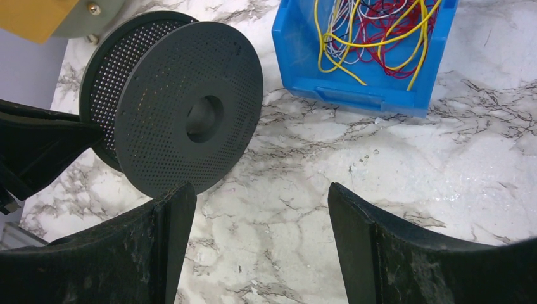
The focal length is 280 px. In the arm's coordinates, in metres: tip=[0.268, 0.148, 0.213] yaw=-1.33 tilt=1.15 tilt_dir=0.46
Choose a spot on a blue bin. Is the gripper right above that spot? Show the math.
Blue bin: pixel (354, 95)
Where the gripper would land: (339, 203)
Gap right in the image ≈ 0.035 m
Gap up in the image ≈ 0.108 m
Image right, in the arm's axes = (cos(yaw), sin(yaw)) = (cos(-1.33), sin(-1.33)) = (0.238, -0.971)
Image up, in the arm's axes = (-sin(yaw), cos(yaw)) = (0.971, 0.238)
Move = gap right × image right + gap up × image up = 0.035 × (0.238, -0.971) + 0.108 × (0.971, 0.238) = (0.113, -0.008) m
Target = tip + move = (0.268, 0.148) + (0.113, -0.008) = (0.381, 0.140) m
Length of the move = √(0.113² + (-0.008)²) = 0.113 m
Lined up (within 0.02 m)? 0.113 ≥ 0.02, so no
